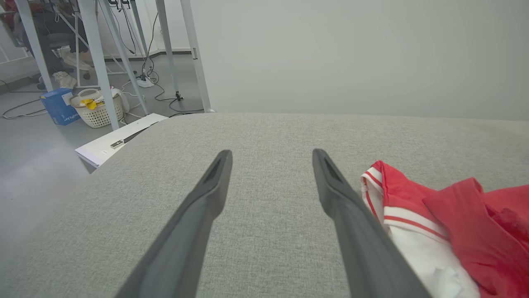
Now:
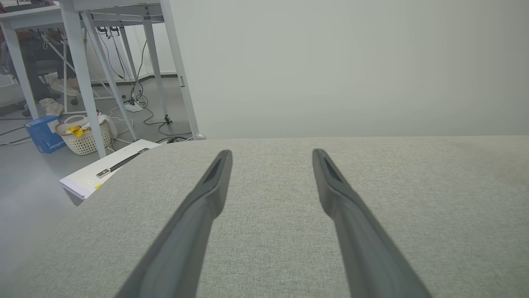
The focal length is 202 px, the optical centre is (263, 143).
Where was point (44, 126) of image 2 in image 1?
[58, 98]
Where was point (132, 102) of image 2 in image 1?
[143, 78]
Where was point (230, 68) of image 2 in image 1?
[245, 39]
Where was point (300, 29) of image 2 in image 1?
out of view
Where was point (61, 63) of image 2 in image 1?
[73, 36]
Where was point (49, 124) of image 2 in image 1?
[63, 96]
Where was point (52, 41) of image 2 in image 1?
[63, 13]
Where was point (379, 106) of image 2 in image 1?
[399, 85]
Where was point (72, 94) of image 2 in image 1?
[85, 68]
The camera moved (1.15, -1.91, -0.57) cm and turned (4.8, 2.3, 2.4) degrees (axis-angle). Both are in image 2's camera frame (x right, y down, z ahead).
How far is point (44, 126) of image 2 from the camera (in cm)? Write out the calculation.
Same point in image 1: (58, 98)
Lens distortion: too large to triangulate
Depth ~ 109.7 cm
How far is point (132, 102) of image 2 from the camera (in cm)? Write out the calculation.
Same point in image 1: (143, 78)
Lens distortion: small
With the camera's turn undone = (143, 78) rotated by (-4.8, -2.3, -2.4) degrees = (132, 100)
Disparity in y = 100 - 102 = -2 px, too small to triangulate
Depth ~ 179.1 cm
